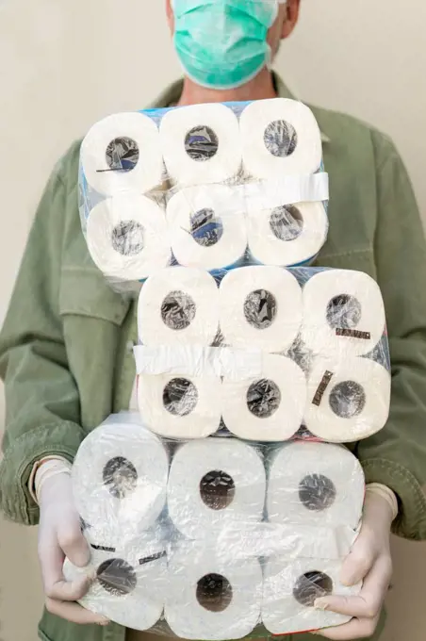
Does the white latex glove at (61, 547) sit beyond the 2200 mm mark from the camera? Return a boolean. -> false
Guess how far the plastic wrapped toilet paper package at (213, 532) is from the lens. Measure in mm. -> 1143
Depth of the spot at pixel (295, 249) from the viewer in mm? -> 1157
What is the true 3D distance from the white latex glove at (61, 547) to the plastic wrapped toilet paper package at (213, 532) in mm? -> 174
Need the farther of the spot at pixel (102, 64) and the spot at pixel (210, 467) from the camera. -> spot at pixel (102, 64)
